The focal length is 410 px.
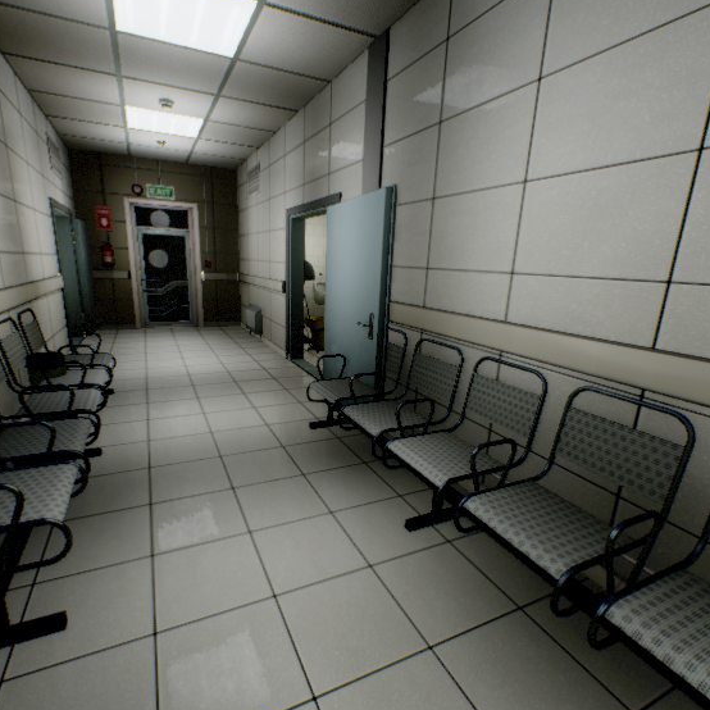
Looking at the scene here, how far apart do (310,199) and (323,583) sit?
4.42 meters

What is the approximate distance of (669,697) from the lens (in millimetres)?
1473

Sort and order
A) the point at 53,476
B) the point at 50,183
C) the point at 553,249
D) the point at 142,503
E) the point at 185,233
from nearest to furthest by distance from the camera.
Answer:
the point at 53,476, the point at 553,249, the point at 142,503, the point at 50,183, the point at 185,233

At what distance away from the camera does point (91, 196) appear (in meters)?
7.69

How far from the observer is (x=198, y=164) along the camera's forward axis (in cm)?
836

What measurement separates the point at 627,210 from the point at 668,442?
1.00 m

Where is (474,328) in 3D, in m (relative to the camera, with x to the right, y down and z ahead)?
(0.76, -0.16, 2.65)

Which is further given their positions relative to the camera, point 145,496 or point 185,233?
point 185,233

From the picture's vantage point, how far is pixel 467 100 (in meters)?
2.68

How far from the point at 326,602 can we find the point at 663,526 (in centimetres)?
150

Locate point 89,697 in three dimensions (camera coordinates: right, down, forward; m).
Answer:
(-0.92, 1.19, 1.34)

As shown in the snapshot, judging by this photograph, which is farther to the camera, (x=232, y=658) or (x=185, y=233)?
(x=185, y=233)

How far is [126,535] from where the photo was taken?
217 cm

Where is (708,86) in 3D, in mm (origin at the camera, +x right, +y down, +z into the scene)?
(1292, -981, 1590)

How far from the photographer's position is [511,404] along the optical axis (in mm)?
2357

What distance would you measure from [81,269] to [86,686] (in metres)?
7.47

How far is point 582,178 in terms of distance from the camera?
79.8 inches

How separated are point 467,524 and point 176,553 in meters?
1.64

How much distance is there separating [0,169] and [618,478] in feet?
16.9

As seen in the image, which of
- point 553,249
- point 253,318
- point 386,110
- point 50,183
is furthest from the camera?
point 253,318

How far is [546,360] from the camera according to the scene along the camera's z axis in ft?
7.18

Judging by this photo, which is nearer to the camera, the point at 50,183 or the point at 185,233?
the point at 50,183

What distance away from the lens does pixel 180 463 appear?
2988 mm
